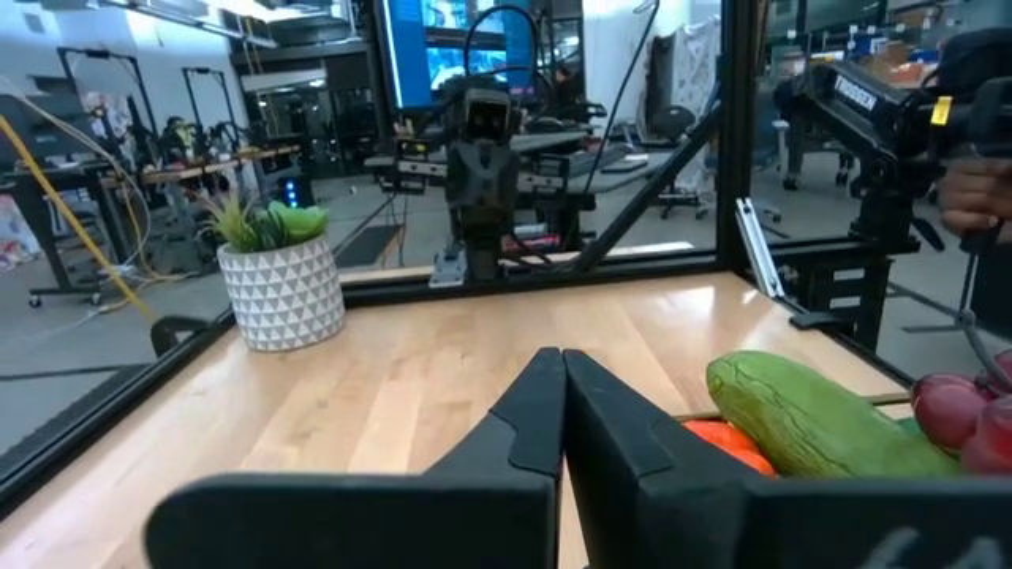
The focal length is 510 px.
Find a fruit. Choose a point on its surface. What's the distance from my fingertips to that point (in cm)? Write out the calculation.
Where the fingertips would meet: at (557, 379), depth ≈ 11.0 cm
Fruit: at (951, 402), depth ≈ 14.6 cm
Forward = object depth − fingertip depth = 14.6 − 11.0 = 3.6 cm
Right of the fingertips ≈ 11.8 cm
Down from the fingertips ≈ 1.4 cm
Total distance = √(forward² + right² + down²) = √(3.6² + 11.8² + 1.4²) = 12.4 cm
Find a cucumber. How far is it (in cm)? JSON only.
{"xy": [824, 435], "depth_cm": 15.6}
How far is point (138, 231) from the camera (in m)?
4.27
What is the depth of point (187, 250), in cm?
446.2
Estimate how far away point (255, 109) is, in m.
5.31
